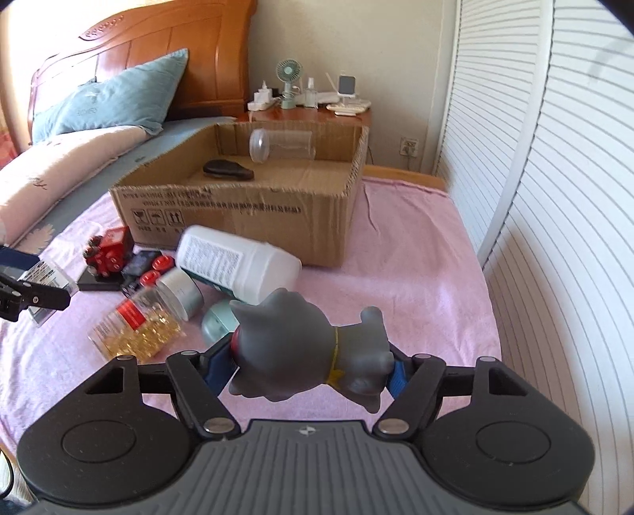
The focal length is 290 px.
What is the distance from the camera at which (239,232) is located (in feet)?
0.850

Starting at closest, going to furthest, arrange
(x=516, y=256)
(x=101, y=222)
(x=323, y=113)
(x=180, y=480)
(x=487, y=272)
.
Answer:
(x=180, y=480), (x=101, y=222), (x=516, y=256), (x=487, y=272), (x=323, y=113)

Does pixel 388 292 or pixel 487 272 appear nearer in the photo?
pixel 388 292

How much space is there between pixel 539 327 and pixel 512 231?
210 mm

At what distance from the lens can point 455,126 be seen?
36.95 inches

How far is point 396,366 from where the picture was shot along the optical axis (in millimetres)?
104

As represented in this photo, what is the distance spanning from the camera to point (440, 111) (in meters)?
1.056

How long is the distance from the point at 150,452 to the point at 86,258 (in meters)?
0.273

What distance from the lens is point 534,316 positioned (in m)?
0.377

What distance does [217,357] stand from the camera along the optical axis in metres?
0.103

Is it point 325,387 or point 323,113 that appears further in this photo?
point 323,113

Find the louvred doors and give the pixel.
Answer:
(555,159)

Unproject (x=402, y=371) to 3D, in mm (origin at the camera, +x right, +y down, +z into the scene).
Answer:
(34, 35, 96)

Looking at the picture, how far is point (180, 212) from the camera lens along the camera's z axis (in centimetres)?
25.9

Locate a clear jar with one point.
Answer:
(281,145)

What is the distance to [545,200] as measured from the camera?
362 mm

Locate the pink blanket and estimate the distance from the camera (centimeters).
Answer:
[416, 269], 27.3 centimeters

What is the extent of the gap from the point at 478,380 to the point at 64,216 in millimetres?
809

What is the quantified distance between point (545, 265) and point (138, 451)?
0.524 m

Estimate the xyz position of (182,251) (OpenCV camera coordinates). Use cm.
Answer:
(-9.7, -1.6, 21.5)
